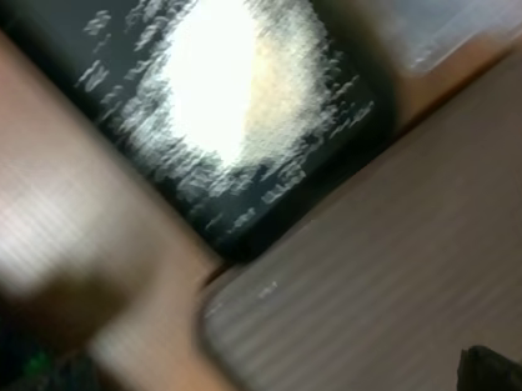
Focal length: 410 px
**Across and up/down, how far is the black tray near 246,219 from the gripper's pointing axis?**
left by 0.8 inches, down by 2.6 inches

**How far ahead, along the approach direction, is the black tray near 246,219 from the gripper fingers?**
~8.9 inches

